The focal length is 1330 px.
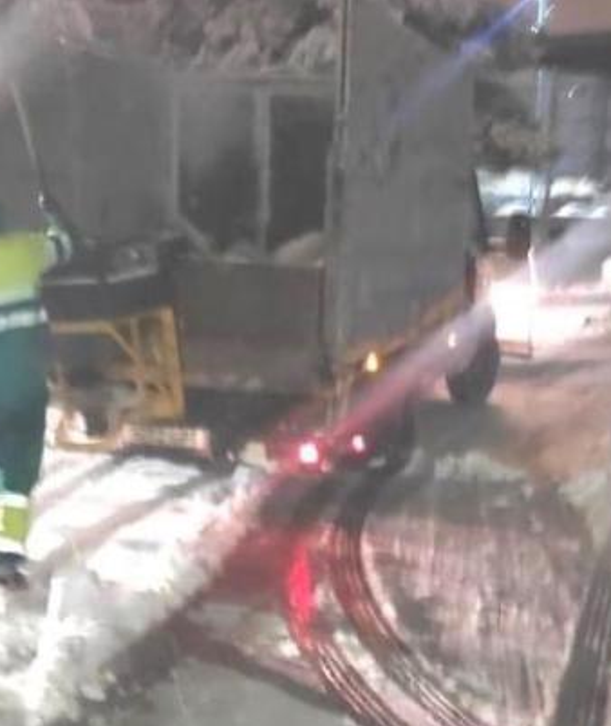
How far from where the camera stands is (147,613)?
5993 mm

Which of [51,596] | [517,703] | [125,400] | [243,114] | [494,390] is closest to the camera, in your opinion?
[517,703]

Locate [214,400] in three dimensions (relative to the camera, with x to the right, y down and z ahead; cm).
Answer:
(-55, 23, 817)

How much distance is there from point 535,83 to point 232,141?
59.6ft

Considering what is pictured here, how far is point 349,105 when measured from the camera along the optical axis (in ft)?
24.9

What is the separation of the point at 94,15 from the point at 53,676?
27.2 metres

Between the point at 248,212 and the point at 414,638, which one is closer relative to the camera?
the point at 414,638

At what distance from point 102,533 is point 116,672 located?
2.01m

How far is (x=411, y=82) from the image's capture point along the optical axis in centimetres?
915

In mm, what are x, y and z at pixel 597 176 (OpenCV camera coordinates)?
(8224, -5237, 37663)

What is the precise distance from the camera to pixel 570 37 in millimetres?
30279

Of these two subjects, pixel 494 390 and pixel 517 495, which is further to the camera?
pixel 494 390

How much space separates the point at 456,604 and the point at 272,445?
2.21 m

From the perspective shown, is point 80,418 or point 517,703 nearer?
point 517,703

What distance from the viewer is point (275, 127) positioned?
10.8 metres

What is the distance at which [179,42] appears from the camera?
26736 millimetres

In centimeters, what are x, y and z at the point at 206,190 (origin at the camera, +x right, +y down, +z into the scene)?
(-76, -134, 1076)

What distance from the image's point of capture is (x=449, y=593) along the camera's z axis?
654 cm

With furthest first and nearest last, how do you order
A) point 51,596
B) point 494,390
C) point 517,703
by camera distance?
1. point 494,390
2. point 51,596
3. point 517,703

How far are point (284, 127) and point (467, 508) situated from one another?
13.0 ft

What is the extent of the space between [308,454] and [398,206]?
1.85 metres

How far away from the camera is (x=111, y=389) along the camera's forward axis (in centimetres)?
805

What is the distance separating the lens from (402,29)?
28.8ft
